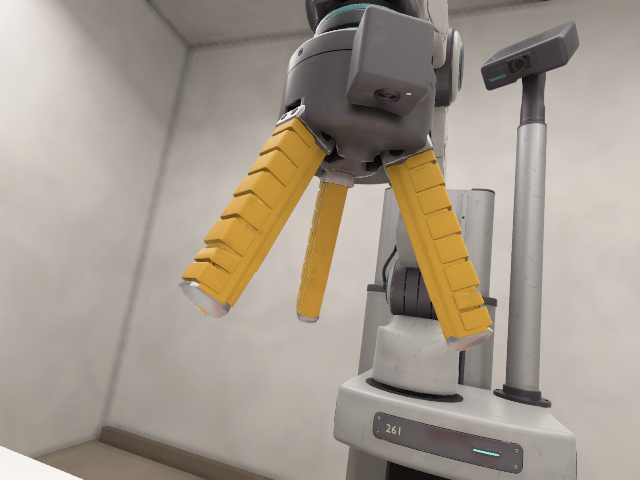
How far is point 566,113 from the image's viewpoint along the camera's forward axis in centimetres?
180.6

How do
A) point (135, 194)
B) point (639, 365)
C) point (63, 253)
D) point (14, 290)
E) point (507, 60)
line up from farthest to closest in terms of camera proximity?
point (135, 194) > point (63, 253) > point (14, 290) > point (639, 365) > point (507, 60)

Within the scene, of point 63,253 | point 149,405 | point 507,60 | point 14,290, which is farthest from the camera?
point 149,405

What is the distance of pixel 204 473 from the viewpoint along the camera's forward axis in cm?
194.3

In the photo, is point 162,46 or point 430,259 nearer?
point 430,259

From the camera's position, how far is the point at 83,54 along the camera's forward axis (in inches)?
78.65

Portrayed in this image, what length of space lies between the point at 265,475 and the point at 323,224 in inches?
81.31

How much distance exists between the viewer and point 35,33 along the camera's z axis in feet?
5.809

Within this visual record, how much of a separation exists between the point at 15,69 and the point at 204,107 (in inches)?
41.99

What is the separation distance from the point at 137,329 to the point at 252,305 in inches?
32.36

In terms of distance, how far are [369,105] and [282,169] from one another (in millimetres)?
50

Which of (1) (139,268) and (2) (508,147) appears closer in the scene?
(2) (508,147)

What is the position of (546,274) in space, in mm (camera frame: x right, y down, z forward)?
(1027, 156, 1682)

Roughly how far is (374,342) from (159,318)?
1897mm

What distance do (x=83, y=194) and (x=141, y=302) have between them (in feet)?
2.459

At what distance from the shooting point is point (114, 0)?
7.047 feet

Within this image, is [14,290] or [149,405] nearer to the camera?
[14,290]

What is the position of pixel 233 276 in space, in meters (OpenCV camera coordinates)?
(-0.036, 0.015, 0.153)

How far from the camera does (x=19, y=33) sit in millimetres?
1708

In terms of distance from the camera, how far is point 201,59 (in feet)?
8.823

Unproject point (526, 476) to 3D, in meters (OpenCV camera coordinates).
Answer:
(0.247, 0.283, 0.443)

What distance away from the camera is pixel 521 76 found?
0.725 m

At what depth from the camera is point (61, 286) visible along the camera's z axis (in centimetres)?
197.4
